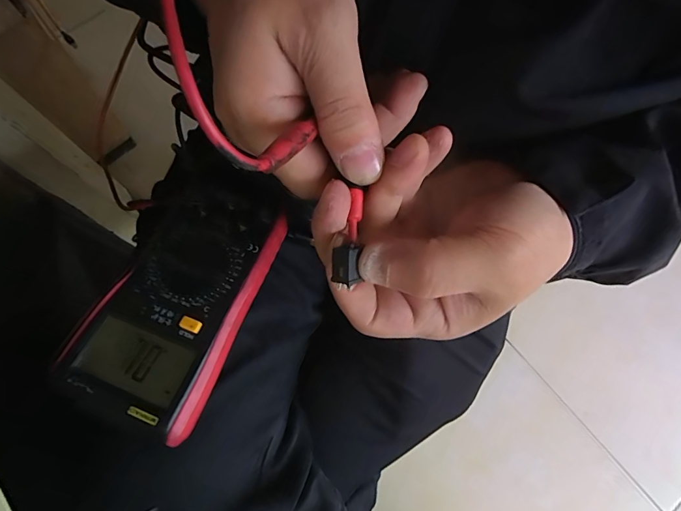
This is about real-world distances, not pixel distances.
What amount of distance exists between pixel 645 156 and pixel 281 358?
0.25 metres

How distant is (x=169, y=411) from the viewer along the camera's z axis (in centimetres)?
22.3

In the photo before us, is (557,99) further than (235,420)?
No

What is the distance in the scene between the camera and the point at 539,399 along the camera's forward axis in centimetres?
83.6

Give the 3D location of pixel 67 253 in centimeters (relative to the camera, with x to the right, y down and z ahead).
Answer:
(-28.5, -0.2, 41.0)

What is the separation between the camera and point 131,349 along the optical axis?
0.783 ft

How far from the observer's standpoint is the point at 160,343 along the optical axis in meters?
0.24

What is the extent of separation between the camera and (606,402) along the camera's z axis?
2.764 feet

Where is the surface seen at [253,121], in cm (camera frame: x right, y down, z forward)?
(-3.3, -5.1, 15.1)

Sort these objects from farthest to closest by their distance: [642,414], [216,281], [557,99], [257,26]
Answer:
[642,414], [216,281], [557,99], [257,26]

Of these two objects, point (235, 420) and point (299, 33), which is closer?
point (299, 33)

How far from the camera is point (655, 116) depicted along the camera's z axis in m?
0.20

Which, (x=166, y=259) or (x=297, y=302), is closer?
(x=166, y=259)

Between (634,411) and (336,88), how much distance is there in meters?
1.00

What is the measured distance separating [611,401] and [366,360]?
759 millimetres

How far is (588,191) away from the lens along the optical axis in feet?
0.57

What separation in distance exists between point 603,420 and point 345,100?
0.95 meters

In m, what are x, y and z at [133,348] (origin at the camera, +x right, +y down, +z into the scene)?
(-0.126, 0.056, 0.239)

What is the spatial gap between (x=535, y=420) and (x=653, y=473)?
0.23 meters

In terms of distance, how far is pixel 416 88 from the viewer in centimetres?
18.6

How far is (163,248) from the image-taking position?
268mm

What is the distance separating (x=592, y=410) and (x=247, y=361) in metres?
0.84

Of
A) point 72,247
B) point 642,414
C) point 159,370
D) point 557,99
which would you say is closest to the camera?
point 557,99
